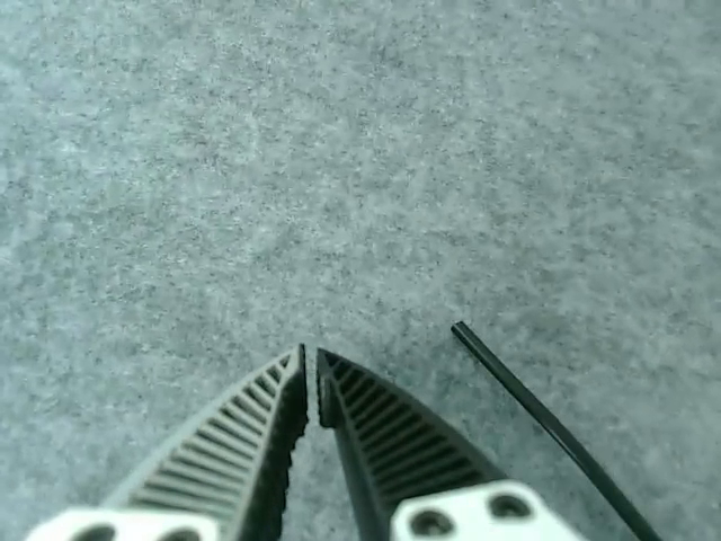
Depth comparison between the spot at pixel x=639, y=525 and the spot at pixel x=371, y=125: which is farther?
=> the spot at pixel x=371, y=125
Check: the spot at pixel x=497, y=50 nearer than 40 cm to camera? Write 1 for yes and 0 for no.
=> 1
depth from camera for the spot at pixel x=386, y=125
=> 21.4 cm
